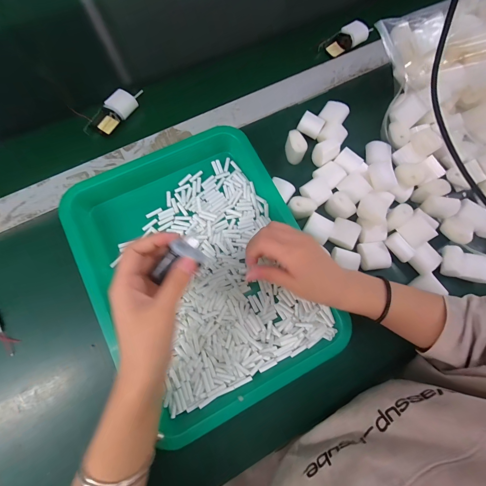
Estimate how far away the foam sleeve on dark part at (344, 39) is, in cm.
44.0
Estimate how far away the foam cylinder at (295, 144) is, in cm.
36.1
